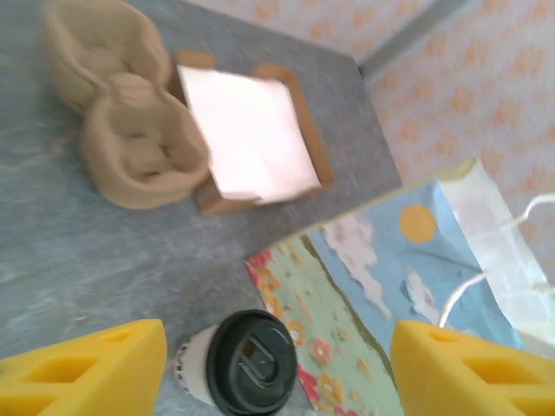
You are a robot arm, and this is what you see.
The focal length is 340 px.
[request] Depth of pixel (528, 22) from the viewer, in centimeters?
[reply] 61.2 centimeters
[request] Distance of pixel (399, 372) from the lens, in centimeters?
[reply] 8.7 centimeters
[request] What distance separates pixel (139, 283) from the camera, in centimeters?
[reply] 36.1 centimeters
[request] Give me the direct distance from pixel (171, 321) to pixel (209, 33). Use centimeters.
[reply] 45.5 centimeters
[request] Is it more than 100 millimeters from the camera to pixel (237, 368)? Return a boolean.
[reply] true
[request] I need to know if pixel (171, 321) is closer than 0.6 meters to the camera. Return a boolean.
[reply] true
